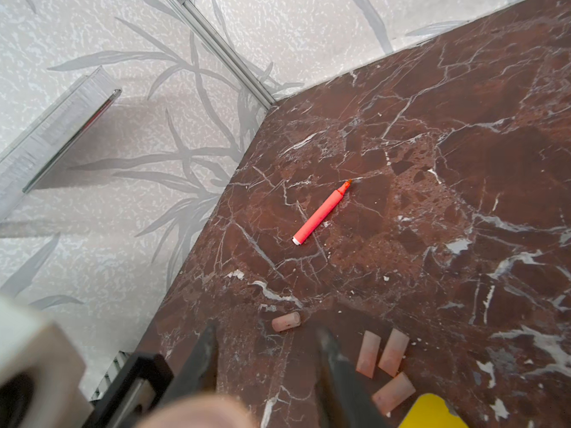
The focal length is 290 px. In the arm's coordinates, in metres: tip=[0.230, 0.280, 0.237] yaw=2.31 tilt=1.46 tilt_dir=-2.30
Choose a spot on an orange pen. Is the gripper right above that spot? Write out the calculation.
Orange pen: at (334, 199)
Where the gripper would land: below the image
Gap right in the image ≈ -0.042 m
Gap up in the image ≈ 0.283 m
Image right, in the arm's axes = (cos(yaw), sin(yaw)) = (cos(2.31), sin(2.31)) = (-0.674, 0.739)
Image up, in the arm's axes = (-sin(yaw), cos(yaw)) = (-0.739, -0.674)
Move = gap right * image right + gap up * image up = -0.042 * (-0.674, 0.739) + 0.283 * (-0.739, -0.674) = (-0.181, -0.222) m
Goal = tip + move = (0.230, 0.280) + (-0.181, -0.222) = (0.049, 0.058) m
Distance to move = sqrt((-0.181)^2 + (-0.222)^2) = 0.286 m
Lined up (within 0.02 m)? 0.286 >= 0.02, so no
